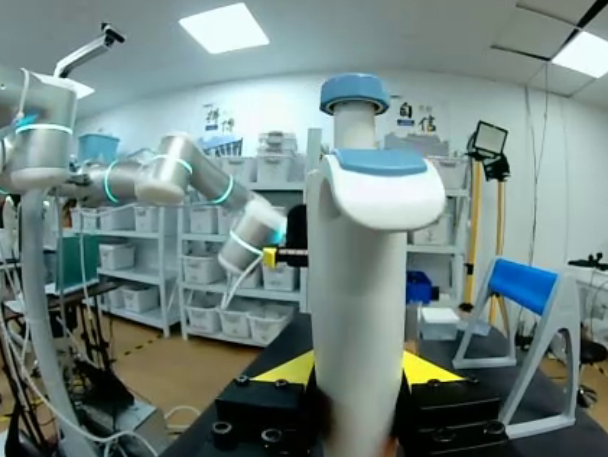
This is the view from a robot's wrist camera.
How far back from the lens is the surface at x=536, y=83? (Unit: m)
2.13 m

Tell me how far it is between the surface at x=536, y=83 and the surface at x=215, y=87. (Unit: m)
3.40 m

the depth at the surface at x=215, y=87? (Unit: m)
3.08 m

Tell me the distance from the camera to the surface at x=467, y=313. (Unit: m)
1.83 m

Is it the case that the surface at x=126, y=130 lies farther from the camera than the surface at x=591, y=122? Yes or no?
Yes

